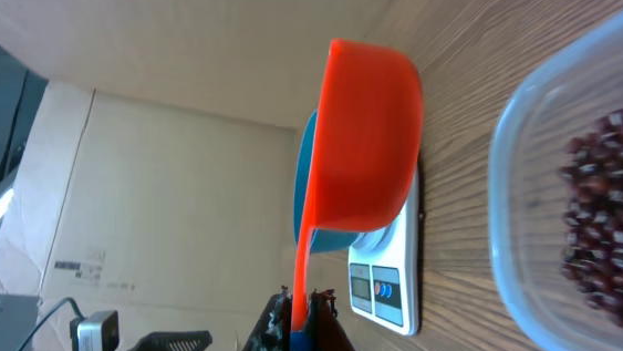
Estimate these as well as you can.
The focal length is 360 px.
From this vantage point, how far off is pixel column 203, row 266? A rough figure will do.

111 centimetres

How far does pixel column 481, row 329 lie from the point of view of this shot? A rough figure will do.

26 centimetres

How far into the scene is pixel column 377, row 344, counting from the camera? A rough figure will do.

41 centimetres

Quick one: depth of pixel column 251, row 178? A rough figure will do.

117 centimetres

